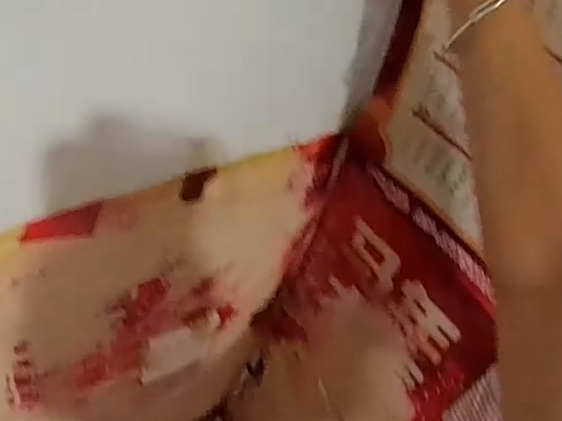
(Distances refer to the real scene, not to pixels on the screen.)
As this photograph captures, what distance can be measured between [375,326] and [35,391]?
34.4 centimetres

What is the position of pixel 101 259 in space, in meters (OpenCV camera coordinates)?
(-0.135, 0.037, 0.387)

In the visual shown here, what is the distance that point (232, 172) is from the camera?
0.425 m

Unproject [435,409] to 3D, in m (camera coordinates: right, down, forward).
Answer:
(0.163, 0.184, 0.490)

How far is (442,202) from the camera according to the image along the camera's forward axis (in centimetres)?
44.0

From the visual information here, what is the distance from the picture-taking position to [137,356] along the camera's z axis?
52.4cm

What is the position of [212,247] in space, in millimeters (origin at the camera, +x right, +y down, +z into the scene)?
(-62, 34, 481)

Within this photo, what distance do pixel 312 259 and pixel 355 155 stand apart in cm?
14.8

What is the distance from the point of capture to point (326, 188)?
53.7cm

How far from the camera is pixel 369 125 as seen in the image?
0.480 m

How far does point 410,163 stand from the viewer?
17.98 inches

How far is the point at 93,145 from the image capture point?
31.1 cm

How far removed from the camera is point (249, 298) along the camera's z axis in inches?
23.85

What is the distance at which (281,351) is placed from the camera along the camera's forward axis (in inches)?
26.94
